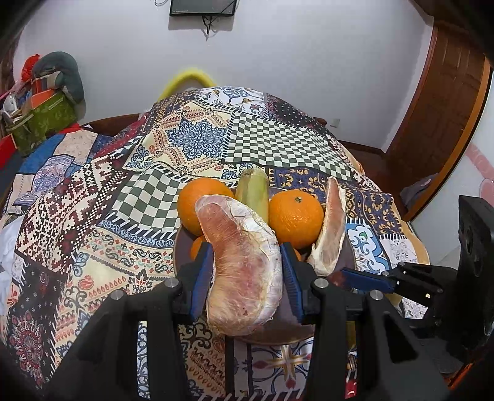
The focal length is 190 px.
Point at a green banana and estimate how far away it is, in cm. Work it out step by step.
Location: (251, 191)
Edge pixels: (235, 195), (268, 195)
Apparent span = 268 − 235 = 33 px
Real span ≈ 3.2 cm
Depth = focal length × real span / apparent span = 190 × 3.2 / 33 = 18.4 cm
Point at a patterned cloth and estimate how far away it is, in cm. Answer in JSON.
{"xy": [93, 236], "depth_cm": 14.6}
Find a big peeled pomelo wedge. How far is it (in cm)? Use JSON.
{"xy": [244, 297], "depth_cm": 9.7}
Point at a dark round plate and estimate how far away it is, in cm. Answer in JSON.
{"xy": [282, 330], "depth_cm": 13.1}
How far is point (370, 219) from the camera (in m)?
0.271
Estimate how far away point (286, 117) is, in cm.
49.1
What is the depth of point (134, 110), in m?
1.127
